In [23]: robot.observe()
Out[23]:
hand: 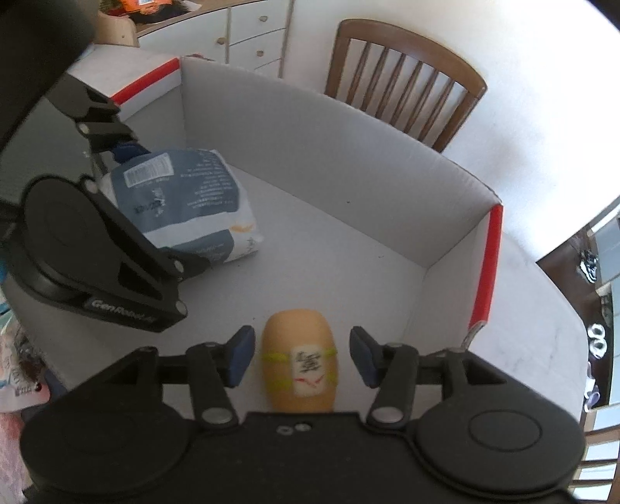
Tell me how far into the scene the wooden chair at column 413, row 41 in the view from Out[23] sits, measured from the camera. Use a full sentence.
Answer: The camera is 58.2 centimeters from the wooden chair at column 413, row 41 in the view from Out[23].
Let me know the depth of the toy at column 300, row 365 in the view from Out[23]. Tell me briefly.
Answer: Somewhere near 15.3 centimeters.
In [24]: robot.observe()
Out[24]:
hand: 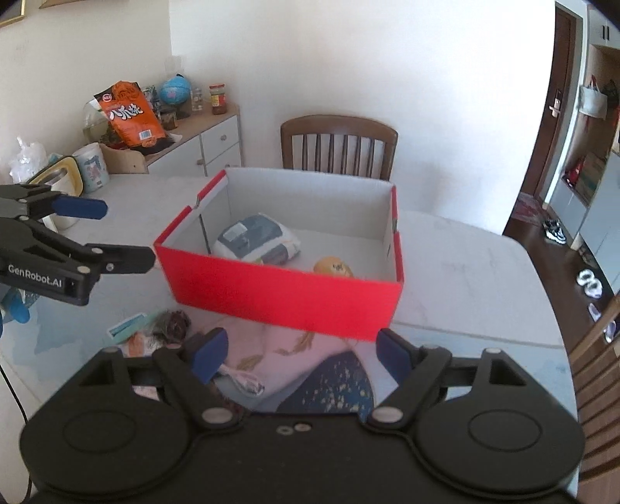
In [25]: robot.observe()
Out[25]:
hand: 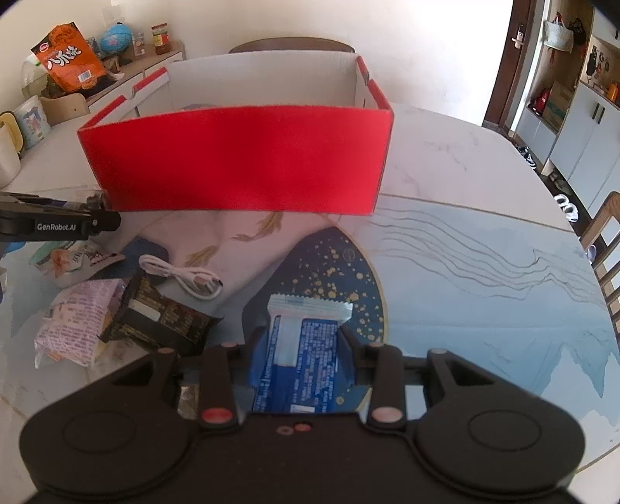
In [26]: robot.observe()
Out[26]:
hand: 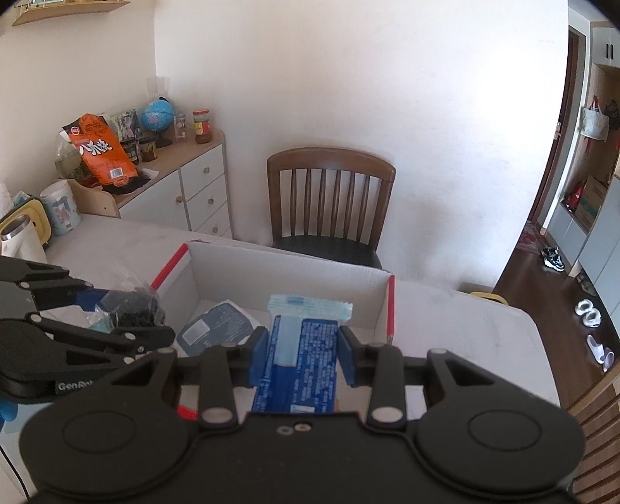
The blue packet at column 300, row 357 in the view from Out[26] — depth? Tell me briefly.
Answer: 13.3 centimeters.
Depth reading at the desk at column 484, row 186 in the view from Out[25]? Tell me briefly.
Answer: Approximately 30.9 centimeters.
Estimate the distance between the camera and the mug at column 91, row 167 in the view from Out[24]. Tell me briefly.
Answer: 62.1 centimeters, roughly.
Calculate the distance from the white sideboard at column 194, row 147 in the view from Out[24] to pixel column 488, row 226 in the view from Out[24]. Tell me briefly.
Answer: ~130.5 centimeters
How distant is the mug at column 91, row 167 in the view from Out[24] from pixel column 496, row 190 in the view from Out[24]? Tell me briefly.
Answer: About 150.2 centimeters apart.
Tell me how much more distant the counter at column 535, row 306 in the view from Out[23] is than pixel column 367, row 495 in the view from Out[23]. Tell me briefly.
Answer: Close to 22.4 centimeters.
